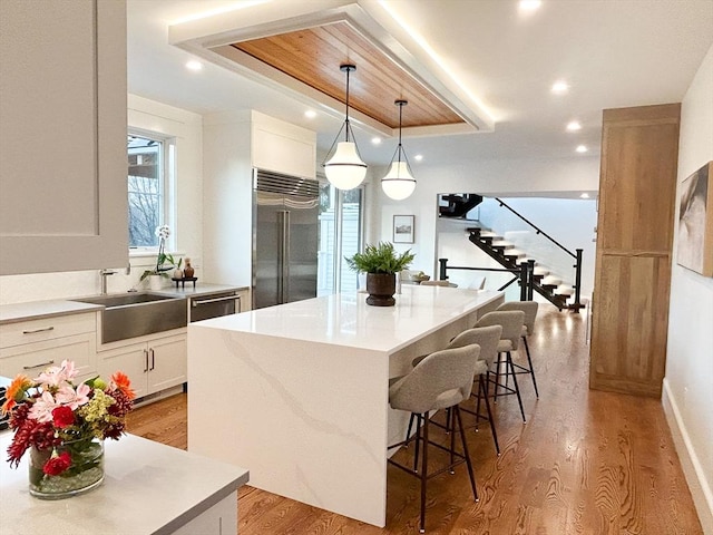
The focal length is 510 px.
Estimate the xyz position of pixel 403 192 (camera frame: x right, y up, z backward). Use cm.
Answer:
(43, 68, -460)

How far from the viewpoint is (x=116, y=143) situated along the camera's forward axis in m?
0.83

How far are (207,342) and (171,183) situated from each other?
106 inches

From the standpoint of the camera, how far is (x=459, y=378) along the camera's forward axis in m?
2.57

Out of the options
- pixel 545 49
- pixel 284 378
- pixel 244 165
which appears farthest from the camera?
pixel 244 165

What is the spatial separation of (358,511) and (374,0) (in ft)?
8.68

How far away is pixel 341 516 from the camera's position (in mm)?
2568

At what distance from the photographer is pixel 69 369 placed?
3.80ft

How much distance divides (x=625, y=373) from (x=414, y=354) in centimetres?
252

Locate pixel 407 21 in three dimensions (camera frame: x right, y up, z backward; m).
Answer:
(0.30, 1.44, -2.97)

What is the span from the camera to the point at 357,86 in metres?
4.11

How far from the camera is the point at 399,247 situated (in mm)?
8914

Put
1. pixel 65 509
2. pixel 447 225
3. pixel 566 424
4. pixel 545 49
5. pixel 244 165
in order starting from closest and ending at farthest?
1. pixel 65 509
2. pixel 545 49
3. pixel 566 424
4. pixel 244 165
5. pixel 447 225

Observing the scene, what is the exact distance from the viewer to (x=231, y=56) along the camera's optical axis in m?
3.30

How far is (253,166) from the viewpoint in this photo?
504 cm

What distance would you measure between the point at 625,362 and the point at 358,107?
346 cm

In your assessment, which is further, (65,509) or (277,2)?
(277,2)

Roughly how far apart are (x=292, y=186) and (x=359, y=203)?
335 cm

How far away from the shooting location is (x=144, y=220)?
16.1 feet

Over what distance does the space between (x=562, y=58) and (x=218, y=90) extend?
2739 millimetres

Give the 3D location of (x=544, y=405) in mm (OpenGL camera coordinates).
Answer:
(1604, -1176, -4324)

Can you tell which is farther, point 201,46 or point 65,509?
point 201,46

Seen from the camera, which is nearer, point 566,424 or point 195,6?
point 195,6
